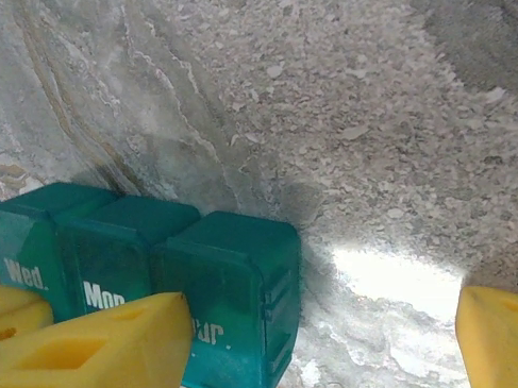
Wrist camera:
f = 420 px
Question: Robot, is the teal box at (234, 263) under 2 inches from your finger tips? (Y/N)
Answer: Y.

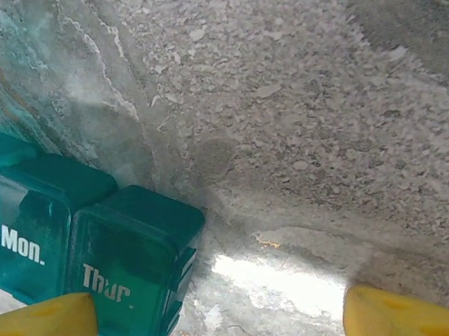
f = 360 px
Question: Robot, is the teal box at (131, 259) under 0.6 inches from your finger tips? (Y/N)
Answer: N.

